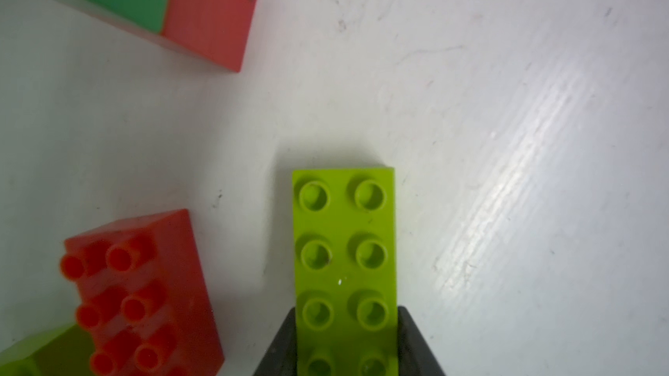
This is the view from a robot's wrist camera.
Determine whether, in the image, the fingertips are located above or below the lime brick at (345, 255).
below
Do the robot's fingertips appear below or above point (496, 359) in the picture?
above
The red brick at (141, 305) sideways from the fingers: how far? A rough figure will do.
7 centimeters to the left
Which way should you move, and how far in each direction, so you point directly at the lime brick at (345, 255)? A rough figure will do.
0 centimeters to the left and 3 centimeters up
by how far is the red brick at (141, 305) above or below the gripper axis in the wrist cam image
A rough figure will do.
1 centimeter up
